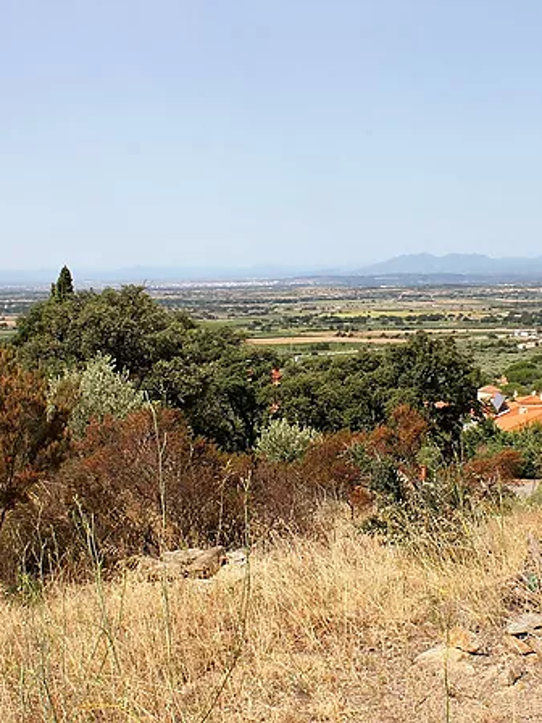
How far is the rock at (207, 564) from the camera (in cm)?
635.0
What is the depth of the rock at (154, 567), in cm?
573.0
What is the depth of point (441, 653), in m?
3.666
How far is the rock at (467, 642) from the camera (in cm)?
375.4
